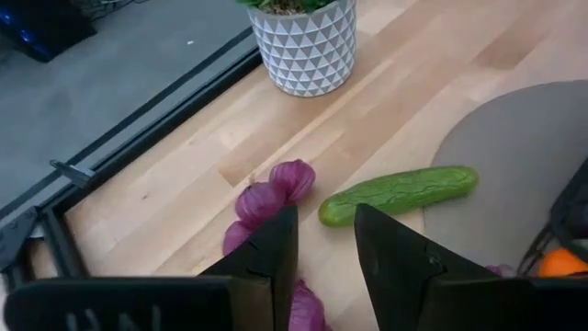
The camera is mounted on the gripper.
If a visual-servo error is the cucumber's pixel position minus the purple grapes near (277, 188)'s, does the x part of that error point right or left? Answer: right
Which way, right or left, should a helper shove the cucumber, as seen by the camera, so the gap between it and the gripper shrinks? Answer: left
